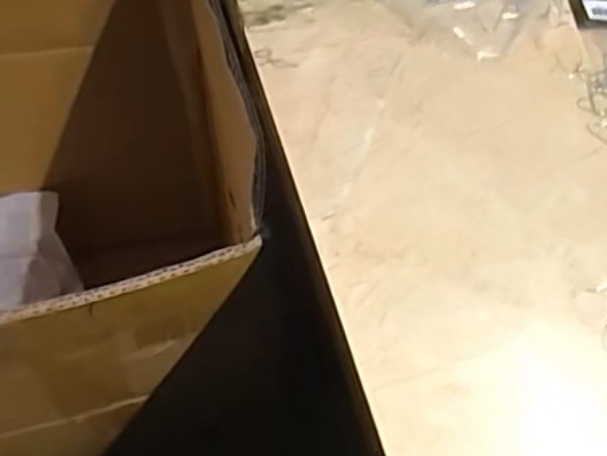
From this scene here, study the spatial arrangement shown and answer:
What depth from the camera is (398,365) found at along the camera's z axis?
0.326 metres

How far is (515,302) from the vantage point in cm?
34.2

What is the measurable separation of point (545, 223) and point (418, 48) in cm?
13.4

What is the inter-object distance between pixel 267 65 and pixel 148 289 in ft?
0.466

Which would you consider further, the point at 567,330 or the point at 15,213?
the point at 15,213

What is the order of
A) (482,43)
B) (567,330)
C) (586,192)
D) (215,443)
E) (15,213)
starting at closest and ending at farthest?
(567,330), (586,192), (482,43), (215,443), (15,213)

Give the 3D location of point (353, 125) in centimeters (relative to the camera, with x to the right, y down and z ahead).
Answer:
(2.7, -5.4, 40.2)

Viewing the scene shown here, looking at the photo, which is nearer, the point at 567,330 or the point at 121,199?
the point at 567,330

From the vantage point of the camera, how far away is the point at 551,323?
0.335 m

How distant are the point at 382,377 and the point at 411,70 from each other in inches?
7.40

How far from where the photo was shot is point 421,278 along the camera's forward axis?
1.146ft

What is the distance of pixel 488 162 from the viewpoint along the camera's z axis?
0.387 m

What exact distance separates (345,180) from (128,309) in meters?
0.134

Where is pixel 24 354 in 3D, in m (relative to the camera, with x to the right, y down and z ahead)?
(-0.150, 0.069, 0.413)

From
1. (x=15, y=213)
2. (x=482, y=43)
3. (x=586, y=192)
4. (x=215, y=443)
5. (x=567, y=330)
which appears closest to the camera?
(x=567, y=330)

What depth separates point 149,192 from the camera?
870 millimetres

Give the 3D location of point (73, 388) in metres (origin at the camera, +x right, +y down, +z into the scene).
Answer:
(-0.142, 0.099, 0.469)

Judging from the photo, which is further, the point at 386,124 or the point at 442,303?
the point at 386,124

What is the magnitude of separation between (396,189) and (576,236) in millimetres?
92

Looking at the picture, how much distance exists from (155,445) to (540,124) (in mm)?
445

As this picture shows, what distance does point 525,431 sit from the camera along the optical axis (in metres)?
0.304

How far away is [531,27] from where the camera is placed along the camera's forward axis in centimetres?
45.1

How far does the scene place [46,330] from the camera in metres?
0.397
